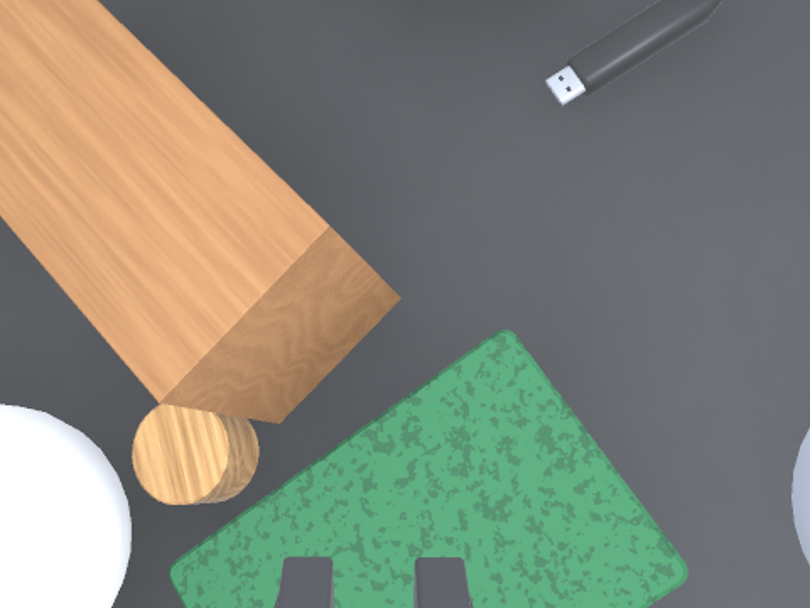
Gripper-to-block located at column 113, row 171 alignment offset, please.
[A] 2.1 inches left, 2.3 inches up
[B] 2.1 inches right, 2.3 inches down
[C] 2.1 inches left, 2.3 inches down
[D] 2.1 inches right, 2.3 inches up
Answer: [A]
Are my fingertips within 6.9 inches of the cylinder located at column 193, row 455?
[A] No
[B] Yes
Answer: [B]
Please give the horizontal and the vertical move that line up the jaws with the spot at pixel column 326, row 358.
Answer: 0.5 inches left, 0.2 inches up
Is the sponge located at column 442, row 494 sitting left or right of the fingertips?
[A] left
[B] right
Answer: [B]
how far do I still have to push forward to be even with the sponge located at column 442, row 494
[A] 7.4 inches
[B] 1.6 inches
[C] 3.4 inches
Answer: [B]
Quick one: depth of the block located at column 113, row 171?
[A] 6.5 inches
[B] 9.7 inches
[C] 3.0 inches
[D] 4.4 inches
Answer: [A]
